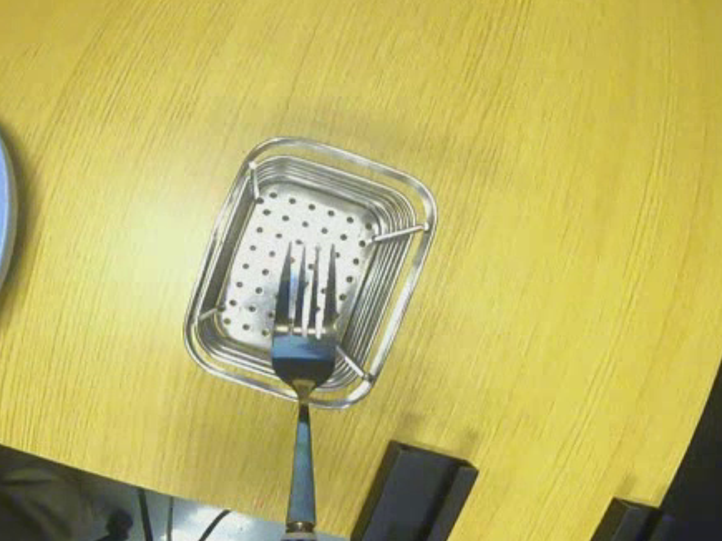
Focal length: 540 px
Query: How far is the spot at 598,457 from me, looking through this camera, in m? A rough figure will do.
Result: 0.32
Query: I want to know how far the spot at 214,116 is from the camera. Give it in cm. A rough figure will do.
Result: 30
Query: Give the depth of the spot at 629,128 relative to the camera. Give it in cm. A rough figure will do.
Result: 34
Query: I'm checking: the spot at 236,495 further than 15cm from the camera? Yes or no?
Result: yes
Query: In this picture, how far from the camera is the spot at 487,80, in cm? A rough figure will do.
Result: 33
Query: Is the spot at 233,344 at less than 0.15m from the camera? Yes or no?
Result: no
